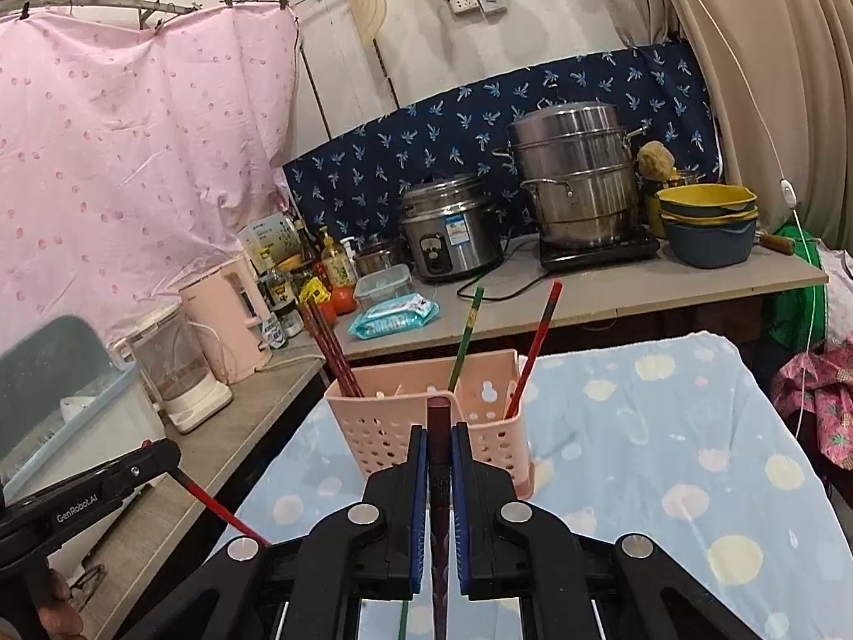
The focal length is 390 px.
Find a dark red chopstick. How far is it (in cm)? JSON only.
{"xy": [555, 291], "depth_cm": 33.7}
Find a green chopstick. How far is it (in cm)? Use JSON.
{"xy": [457, 370], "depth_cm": 37.8}
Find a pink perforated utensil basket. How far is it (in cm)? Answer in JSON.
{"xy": [376, 422], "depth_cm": 36.4}
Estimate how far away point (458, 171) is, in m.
1.141
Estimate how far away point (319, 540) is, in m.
0.066
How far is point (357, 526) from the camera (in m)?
0.071
